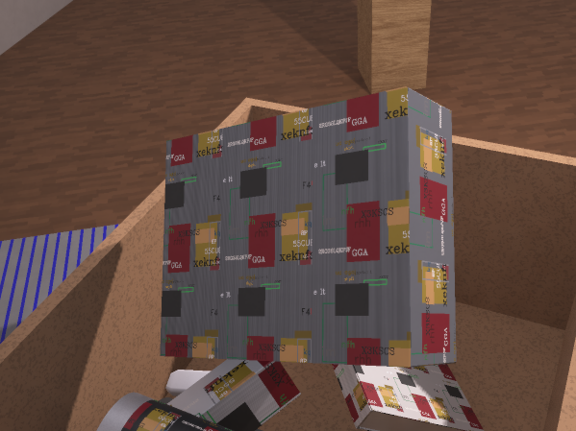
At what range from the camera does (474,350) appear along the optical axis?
0.76 metres

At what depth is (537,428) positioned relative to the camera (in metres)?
0.68

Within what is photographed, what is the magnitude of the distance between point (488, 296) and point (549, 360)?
0.318 ft

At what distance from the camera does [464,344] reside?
76.6 centimetres

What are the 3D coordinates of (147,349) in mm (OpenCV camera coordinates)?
(-137, 132, 687)

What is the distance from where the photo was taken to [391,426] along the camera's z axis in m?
0.60

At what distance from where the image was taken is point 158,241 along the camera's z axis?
66.3 centimetres

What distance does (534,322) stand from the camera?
0.78 m

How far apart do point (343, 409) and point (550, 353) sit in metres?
0.24

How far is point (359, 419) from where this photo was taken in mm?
590

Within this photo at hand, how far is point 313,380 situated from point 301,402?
0.03 meters

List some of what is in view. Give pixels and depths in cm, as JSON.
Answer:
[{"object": "box", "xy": [314, 237], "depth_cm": 46.1}]

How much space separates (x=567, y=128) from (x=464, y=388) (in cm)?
227.4

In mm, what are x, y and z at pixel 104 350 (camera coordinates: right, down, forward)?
(-162, 120, 621)

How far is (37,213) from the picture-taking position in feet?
8.28
